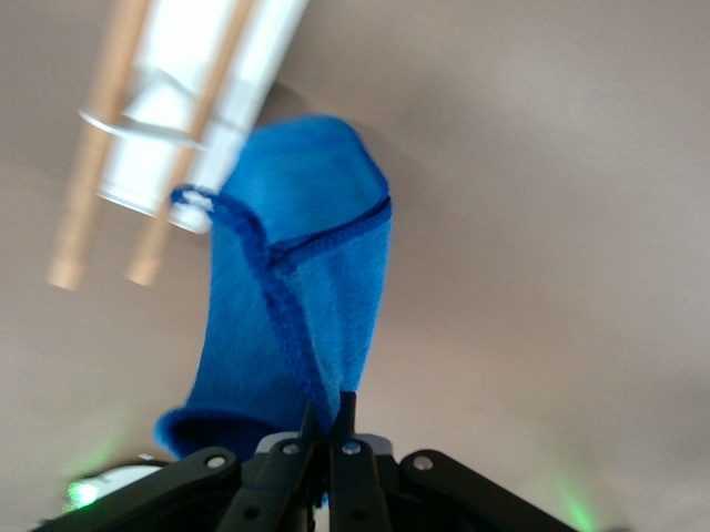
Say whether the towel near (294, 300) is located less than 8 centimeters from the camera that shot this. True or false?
False
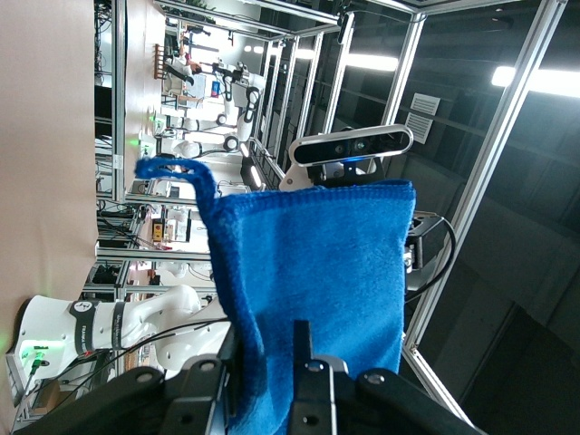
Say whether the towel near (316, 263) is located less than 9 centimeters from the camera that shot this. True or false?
False
